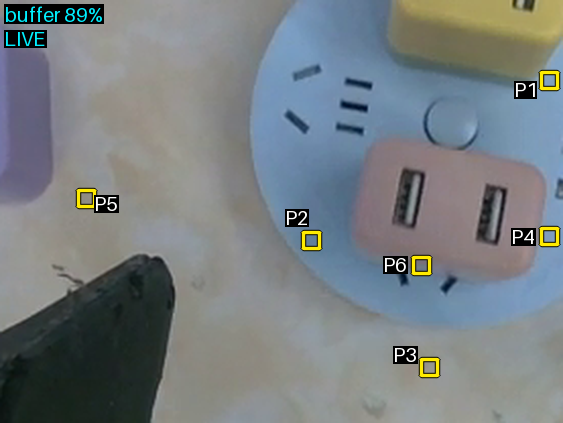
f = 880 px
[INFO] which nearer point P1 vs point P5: point P1
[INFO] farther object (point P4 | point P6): point P4
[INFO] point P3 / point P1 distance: 0.090 meters
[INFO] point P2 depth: 0.233 meters
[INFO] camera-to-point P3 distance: 0.255 meters
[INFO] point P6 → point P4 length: 0.052 meters
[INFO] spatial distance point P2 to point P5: 0.076 meters
